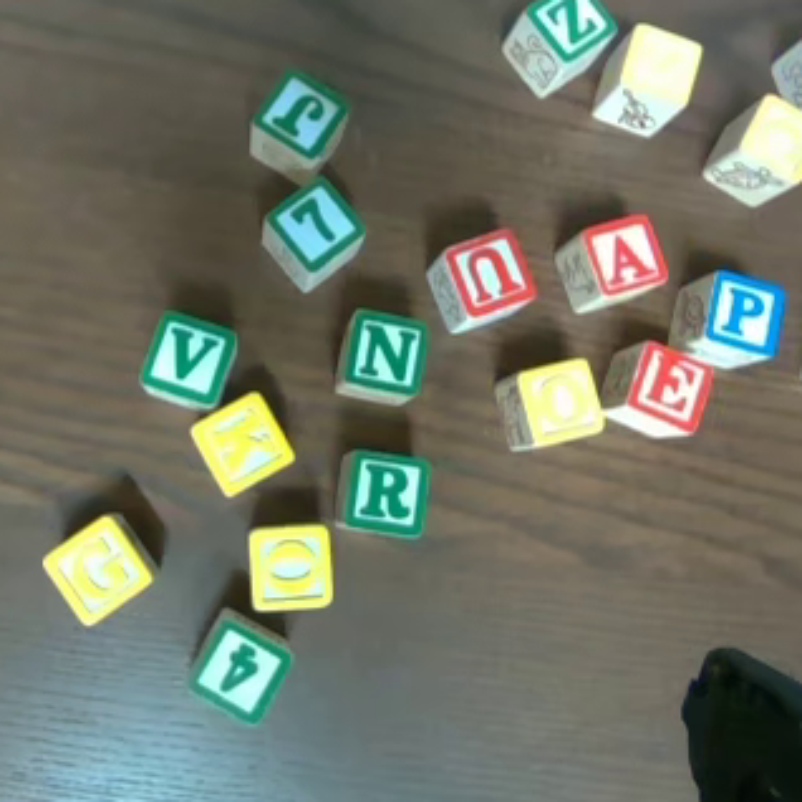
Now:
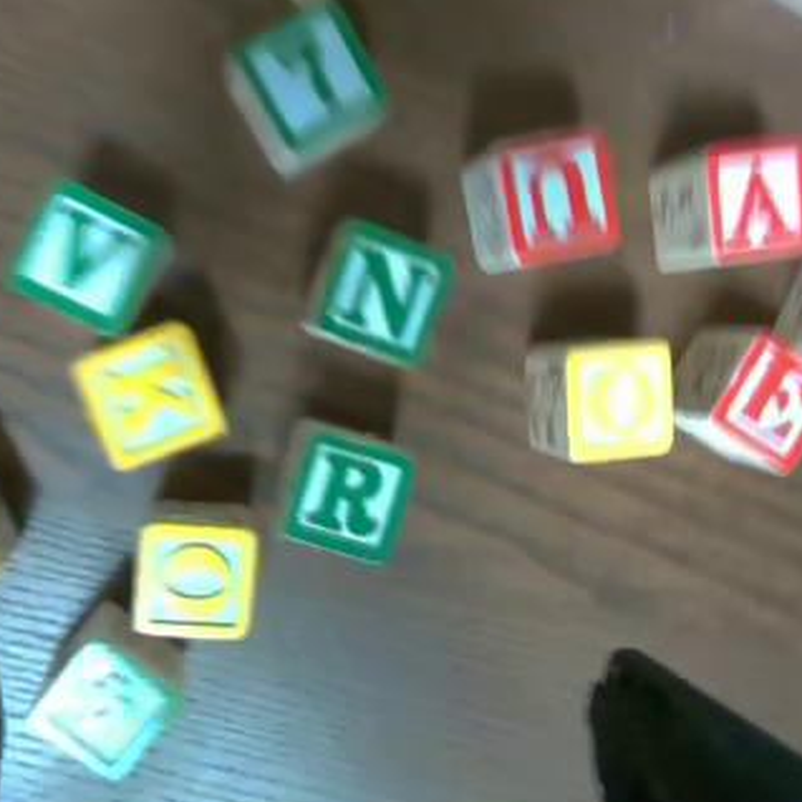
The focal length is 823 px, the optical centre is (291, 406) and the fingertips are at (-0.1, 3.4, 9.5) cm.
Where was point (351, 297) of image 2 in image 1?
[364, 358]
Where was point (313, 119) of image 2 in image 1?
[321, 250]
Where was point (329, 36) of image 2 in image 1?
[321, 197]
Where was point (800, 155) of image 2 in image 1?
[644, 220]
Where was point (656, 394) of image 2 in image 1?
[585, 392]
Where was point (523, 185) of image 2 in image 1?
[465, 269]
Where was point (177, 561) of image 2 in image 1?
[277, 554]
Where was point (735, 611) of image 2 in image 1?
[695, 556]
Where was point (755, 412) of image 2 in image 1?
[657, 394]
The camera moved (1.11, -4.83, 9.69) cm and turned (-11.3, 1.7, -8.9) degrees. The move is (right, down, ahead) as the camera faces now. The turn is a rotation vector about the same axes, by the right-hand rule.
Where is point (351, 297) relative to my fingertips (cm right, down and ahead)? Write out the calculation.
In image 1: (364, 358)
Lens distortion: small
Without the rotation = (364, 358) rotated by (11.3, -1.7, 8.9) degrees = (361, 203)
Disparity in y = 203 − 297 = -94 px
Pixels from centre = 203 − 406 = -203 px
Depth = (focal length × move down − pixels from centre × move ahead) / disparity = (823 × (-4.83) − (-203) × 9.69) / (-94) = (-3975.09 − (-1967.07)) / (-94) = -2008.02 / (-94) = 21.4 cm
Right of the camera = (x − centre x) × depth / focal length = (351 − 291) × 21.4 / 823 = 1.6 cm
Down from the camera = (y − centre y) × depth / focal length = (297 − 406) × 21.4 / 823 = -2.8 cm
Offset = (right, down, depth) − fingertips = (1.6, -2.8, 21.4) − (-0.1, 3.4, 9.5) = (1.7, -6.2, 11.9) cm
Between the fingers? no
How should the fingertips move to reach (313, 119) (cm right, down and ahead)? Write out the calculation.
In image 1: (321, 250)
Lens distortion: small
Without the rotation = (321, 250) rotated by (11.3, -1.7, 8.9) degrees = (336, 79)
Disparity in y = 79 − 119 = -40 px
Pixels from centre = 79 − 406 = -327 px
Depth = (focal length × move down − pixels from centre × move ahead) / disparity = (823 × (-4.83) − (-327) × 9.69) / (-40) = (-3975.09 − (-3168.63)) / (-40) = -806.46 / (-40) = 20.2 cm
Right of the camera = (x − centre x) × depth / focal length = (313 − 291) × 20.2 / 823 = 0.5 cm
Down from the camera = (y − centre y) × depth / focal length = (119 − 406) × 20.2 / 823 = -7.0 cm
Offset = (right, down, depth) − fingertips = (0.5, -7.0, 20.2) − (-0.1, 3.4, 9.5) = (0.6, -10.4, 10.7) cm
Between the fingers? no
